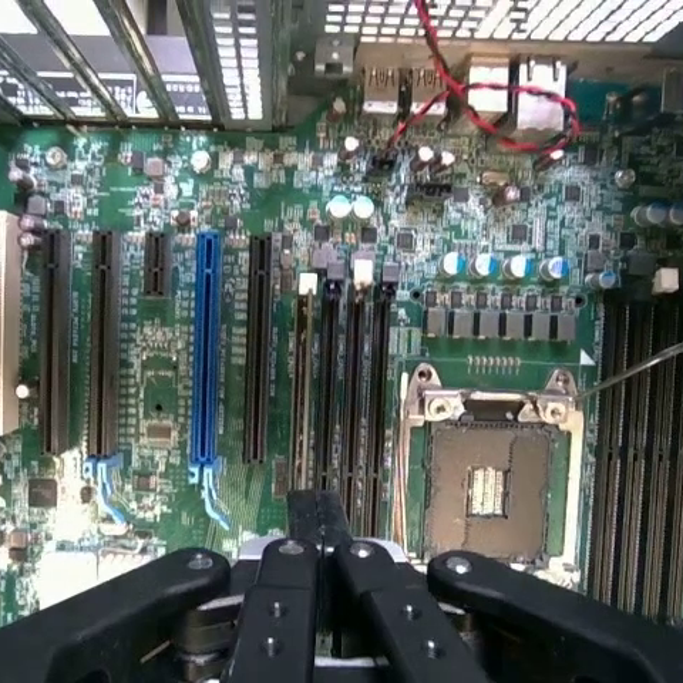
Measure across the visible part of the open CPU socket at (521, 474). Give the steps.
Physical span ≈ 6.4 cm
Opposite edges: (425, 470), (580, 477)
Span in the image = √((580 − 425)² + (477 − 470)²) = 155 px
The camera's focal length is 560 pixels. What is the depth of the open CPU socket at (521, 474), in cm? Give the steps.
Depth = focal length × physical span / span in the image = 560 × 6.4 / 155 = 23.1 cm
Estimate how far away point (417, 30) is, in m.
0.179
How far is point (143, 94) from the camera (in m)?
0.208
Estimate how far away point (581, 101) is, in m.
0.214
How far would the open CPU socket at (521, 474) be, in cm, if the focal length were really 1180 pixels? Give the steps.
Depth = focal length × physical span / span in the image = 1180 × 6.4 / 155 = 48.7 cm
